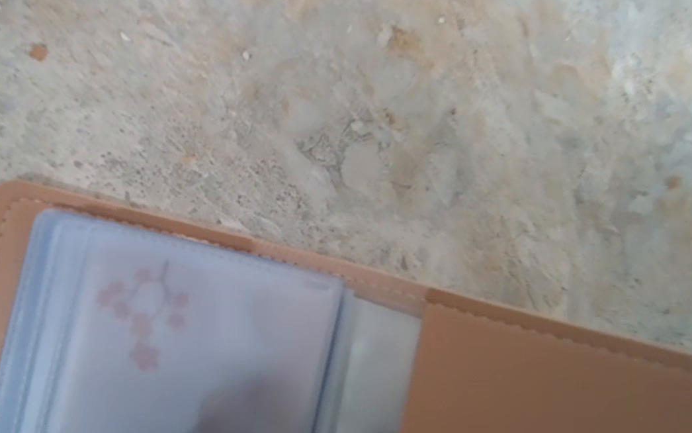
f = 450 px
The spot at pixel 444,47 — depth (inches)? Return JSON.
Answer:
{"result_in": 4.9}
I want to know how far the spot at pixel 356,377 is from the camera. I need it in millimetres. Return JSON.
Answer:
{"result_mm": 116}
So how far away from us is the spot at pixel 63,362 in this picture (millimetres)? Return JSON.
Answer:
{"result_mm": 85}
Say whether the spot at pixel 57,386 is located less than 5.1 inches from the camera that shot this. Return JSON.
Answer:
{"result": true}
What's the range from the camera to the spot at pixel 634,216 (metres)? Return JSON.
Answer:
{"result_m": 0.151}
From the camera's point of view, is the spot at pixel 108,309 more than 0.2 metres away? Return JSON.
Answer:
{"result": false}
